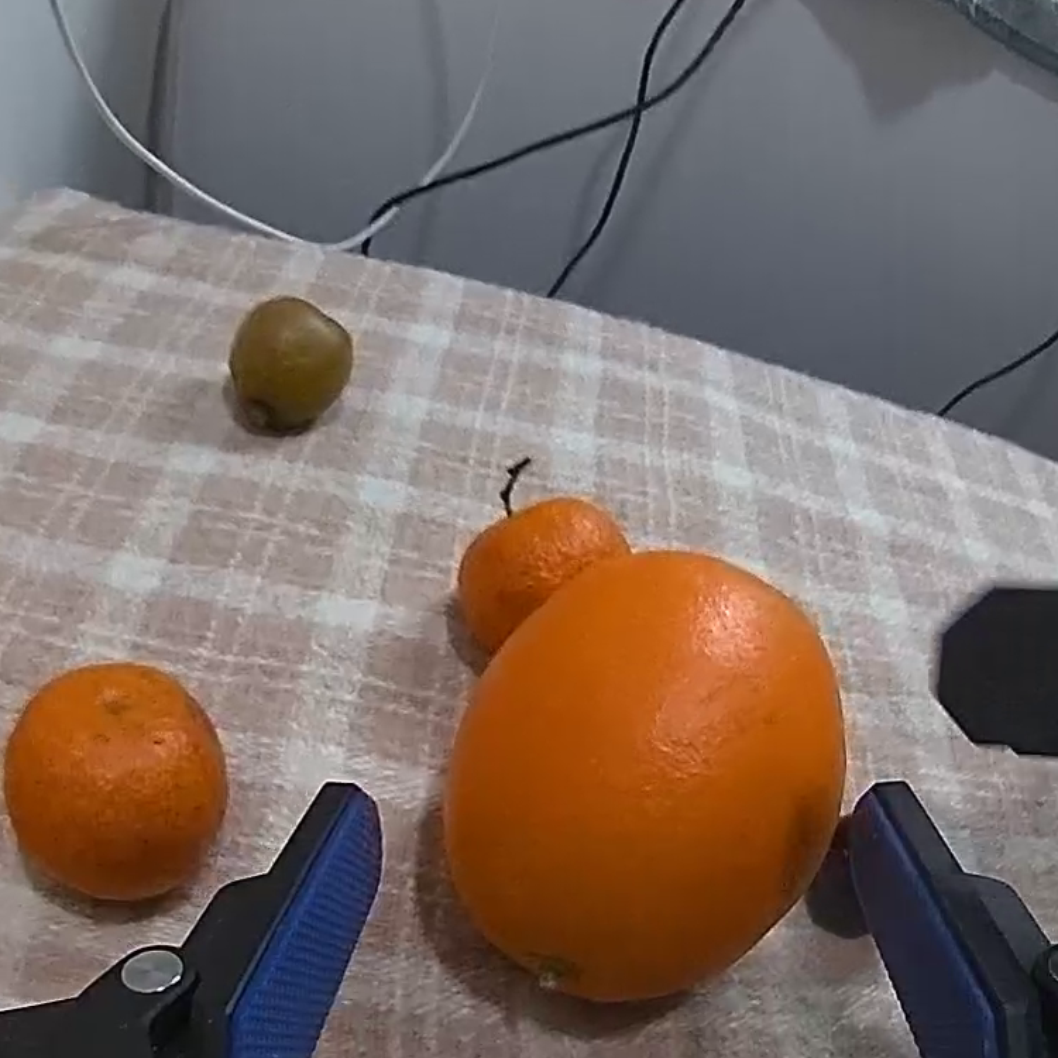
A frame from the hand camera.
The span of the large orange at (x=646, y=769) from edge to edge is six centimetres.
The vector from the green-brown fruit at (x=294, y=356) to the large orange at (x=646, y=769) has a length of fourteen centimetres.
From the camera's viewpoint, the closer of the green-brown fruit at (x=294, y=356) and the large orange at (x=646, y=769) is the large orange.
